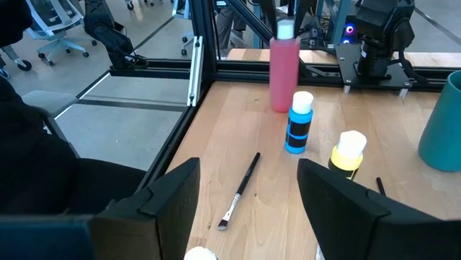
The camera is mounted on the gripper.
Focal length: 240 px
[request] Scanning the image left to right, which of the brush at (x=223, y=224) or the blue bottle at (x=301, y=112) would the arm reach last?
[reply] The blue bottle
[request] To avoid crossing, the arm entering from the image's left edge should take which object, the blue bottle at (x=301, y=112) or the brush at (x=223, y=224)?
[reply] The brush
